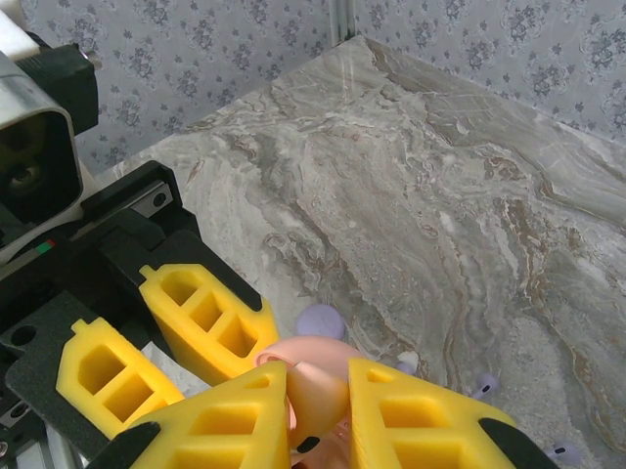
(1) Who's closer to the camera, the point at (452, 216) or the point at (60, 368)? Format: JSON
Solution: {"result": "point at (60, 368)"}
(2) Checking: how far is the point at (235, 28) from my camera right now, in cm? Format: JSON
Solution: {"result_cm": 68.0}
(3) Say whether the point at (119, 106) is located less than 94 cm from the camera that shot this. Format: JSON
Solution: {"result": true}
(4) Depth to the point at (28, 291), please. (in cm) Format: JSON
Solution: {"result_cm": 11.3}
